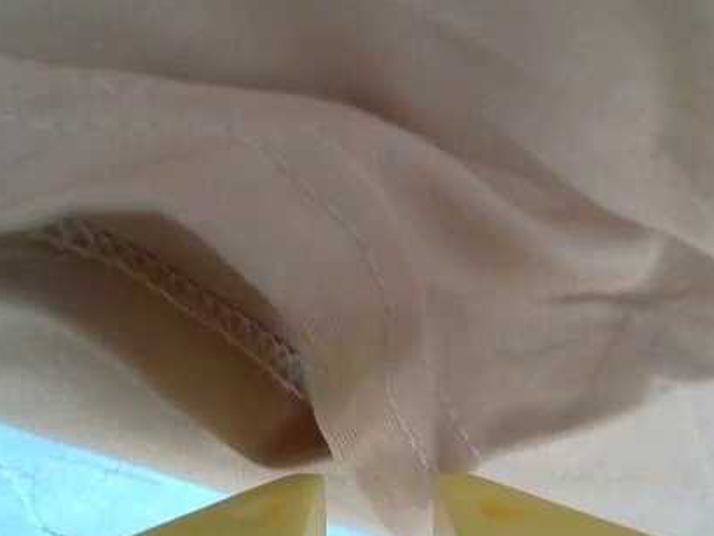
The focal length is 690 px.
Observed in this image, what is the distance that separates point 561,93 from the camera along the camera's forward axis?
86 millimetres

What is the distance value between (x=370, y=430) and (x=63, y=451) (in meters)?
0.053

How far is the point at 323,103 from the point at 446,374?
0.045 meters

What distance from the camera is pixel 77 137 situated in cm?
7.9

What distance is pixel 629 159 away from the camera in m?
0.095

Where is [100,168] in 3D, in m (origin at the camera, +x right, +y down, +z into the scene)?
(-0.030, -0.012, 0.081)

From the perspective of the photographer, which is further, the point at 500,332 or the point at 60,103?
the point at 500,332

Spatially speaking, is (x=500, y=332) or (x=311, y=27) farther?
(x=500, y=332)

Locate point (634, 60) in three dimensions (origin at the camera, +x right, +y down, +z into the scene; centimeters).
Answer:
(3.6, -2.7, 8.6)

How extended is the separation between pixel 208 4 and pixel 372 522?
0.096 meters

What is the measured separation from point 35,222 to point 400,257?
0.046 metres

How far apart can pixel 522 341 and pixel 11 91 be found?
0.077 metres

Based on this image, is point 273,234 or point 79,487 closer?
point 273,234

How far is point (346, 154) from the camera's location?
0.283ft

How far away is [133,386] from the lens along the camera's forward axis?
95 mm

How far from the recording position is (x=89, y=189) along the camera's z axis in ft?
0.266

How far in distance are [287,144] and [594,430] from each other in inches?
3.02

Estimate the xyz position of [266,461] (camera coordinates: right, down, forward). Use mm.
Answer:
(-13, 29, 102)

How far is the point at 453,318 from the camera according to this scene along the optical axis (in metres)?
0.101

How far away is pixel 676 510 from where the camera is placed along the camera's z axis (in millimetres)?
145

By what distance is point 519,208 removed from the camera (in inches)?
3.78
